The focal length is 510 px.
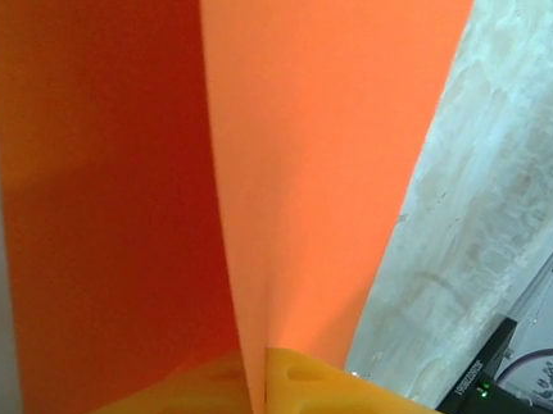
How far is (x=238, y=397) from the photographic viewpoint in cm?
7.3

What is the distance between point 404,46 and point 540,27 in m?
0.12

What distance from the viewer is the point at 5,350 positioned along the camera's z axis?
0.07 m

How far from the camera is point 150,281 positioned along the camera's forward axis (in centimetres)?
7.8

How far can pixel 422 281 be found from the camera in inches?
8.08

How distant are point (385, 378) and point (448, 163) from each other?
0.10 metres

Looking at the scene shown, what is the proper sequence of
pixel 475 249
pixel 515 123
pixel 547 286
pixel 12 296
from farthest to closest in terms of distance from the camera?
pixel 547 286, pixel 475 249, pixel 515 123, pixel 12 296

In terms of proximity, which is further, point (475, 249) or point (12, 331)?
point (475, 249)

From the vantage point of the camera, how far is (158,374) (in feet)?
0.29

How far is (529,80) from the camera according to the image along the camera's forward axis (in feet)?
0.68

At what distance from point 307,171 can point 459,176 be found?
4.29 inches

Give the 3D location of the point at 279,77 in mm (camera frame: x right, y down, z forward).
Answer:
(0, -20, 78)

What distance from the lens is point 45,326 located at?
0.07 m

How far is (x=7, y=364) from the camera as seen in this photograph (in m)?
0.07

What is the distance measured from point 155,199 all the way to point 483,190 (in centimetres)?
18.2

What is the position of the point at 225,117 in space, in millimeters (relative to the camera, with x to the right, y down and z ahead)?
(-8, -13, 73)

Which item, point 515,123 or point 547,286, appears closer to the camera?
point 515,123

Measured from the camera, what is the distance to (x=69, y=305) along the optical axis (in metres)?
0.07

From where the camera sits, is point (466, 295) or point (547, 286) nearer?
point (466, 295)

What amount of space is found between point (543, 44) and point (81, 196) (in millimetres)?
201

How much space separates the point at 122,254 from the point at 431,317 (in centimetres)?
20.0

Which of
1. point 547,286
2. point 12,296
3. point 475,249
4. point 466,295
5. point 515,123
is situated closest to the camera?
point 12,296

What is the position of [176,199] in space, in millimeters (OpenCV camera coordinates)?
(-15, -1, 74)
